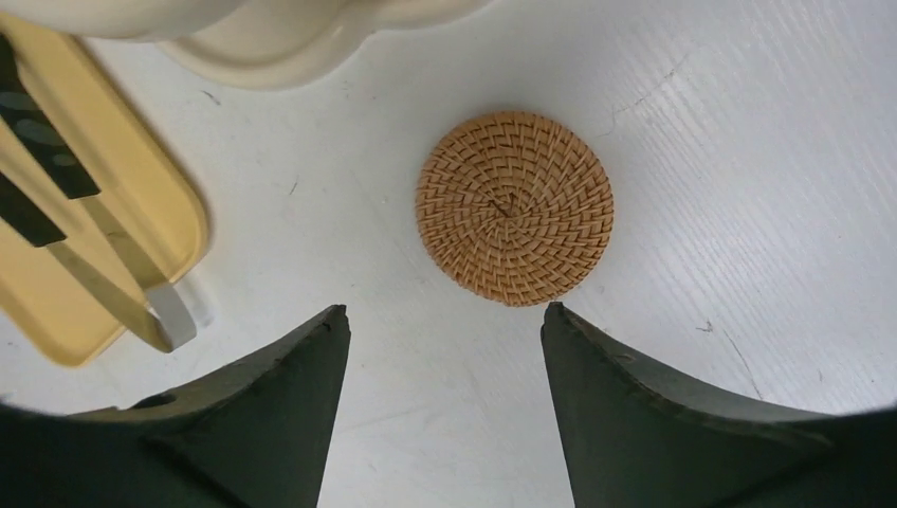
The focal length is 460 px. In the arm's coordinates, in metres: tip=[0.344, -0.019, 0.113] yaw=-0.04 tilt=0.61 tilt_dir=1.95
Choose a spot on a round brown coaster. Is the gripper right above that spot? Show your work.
Round brown coaster: pixel (515, 200)
Spot straight below the gripper: (498, 235)
Offset right in the image ≈ 0.007 m
Offset up in the image ≈ 0.018 m
Image right, in the arm's axes = (cos(yaw), sin(yaw)) = (cos(-0.04), sin(-0.04)) = (0.999, -0.040)
Image up, in the arm's axes = (-sin(yaw), cos(yaw)) = (0.040, 0.999)
Move = offset right × image right + offset up × image up = 0.007 × (0.999, -0.040) + 0.018 × (0.040, 0.999) = (0.008, 0.018) m
New position = tip + move = (0.344, -0.019) + (0.008, 0.018) = (0.352, -0.001) m
Length of the move = √(0.008² + 0.018²) = 0.01970 m
Lined up (within 0.02 m)? 0.01970 < 0.02, so yes
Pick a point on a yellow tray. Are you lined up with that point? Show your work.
Yellow tray: pixel (70, 327)
Spot straight below the gripper: (498, 235)
Offset right in the image ≈ -0.338 m
Offset up in the image ≈ -0.100 m
Image right, in the arm's axes = (cos(yaw), sin(yaw)) = (cos(-0.04), sin(-0.04)) = (0.999, -0.040)
Image up, in the arm's axes = (-sin(yaw), cos(yaw)) = (0.040, 0.999)
Move = offset right × image right + offset up × image up = -0.338 × (0.999, -0.040) + (-0.100) × (0.040, 0.999) = (-0.342, -0.086) m
New position = tip + move = (0.344, -0.019) + (-0.342, -0.086) = (0.002, -0.105) m
Length of the move = √((-0.342)² + (-0.086)²) = 0.353 m
Lined up (within 0.02 m)? 0.353 ≥ 0.02, so no
